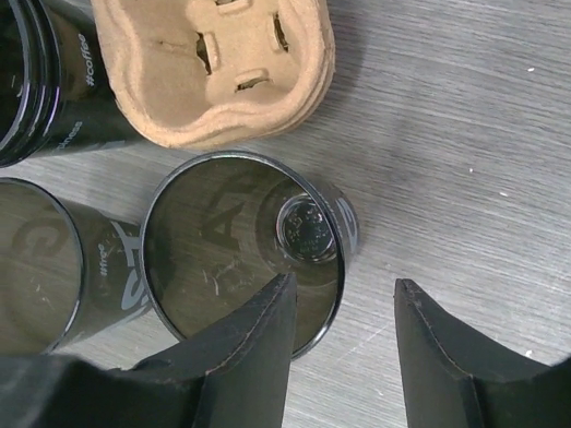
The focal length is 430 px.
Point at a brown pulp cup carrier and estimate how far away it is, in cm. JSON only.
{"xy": [219, 59], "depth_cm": 23.0}
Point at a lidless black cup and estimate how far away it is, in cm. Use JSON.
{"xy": [81, 253], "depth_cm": 19.8}
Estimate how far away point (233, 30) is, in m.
0.226
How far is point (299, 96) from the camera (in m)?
0.184
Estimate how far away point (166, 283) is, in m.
0.183
